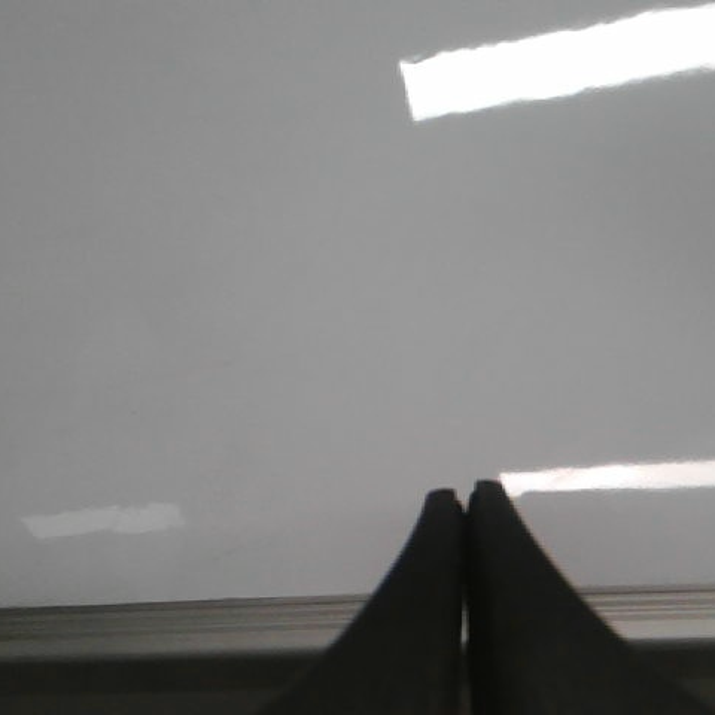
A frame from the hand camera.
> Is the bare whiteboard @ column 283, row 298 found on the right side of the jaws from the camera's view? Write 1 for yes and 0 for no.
0
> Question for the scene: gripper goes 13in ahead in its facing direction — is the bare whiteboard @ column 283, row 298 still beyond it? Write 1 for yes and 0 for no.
0
